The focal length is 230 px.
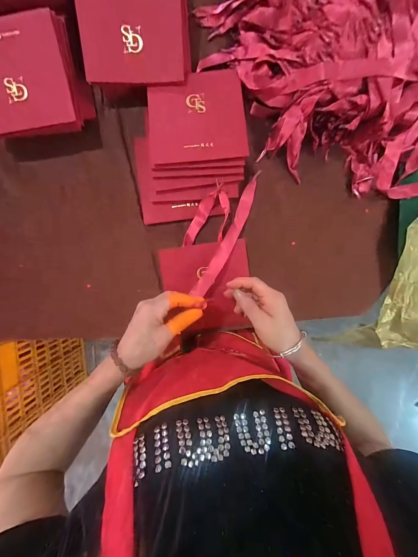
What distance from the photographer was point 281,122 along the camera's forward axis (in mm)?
343

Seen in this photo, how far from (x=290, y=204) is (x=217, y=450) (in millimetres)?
351

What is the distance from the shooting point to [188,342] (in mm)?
420

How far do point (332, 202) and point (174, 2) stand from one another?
35.3cm

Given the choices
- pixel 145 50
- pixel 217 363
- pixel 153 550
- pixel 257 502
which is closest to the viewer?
pixel 153 550

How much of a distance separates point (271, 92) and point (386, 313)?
0.40 meters

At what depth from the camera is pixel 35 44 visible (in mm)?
312

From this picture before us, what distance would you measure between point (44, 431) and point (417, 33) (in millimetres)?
681

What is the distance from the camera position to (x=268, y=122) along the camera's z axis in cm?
36.4

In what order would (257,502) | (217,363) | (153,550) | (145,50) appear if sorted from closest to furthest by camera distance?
(153,550) < (257,502) < (217,363) < (145,50)

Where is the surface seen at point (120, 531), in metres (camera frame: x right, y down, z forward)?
(-0.058, 0.164, 0.151)

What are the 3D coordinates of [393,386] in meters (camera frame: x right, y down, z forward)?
(0.727, 0.424, 0.913)

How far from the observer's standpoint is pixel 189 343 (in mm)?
421

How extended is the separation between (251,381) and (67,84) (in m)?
0.46

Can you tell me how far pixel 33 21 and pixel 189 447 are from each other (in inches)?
20.96

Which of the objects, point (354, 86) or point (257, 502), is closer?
point (257, 502)

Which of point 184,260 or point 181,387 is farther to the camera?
point 184,260

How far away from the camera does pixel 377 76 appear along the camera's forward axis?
12.03 inches

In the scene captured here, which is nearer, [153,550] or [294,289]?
[153,550]

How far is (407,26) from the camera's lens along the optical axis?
30.0 centimetres

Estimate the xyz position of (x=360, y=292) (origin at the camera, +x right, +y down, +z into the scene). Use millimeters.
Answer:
(256, 24, 393)

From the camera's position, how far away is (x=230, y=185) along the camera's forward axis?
361mm

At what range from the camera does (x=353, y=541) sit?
14.7 centimetres
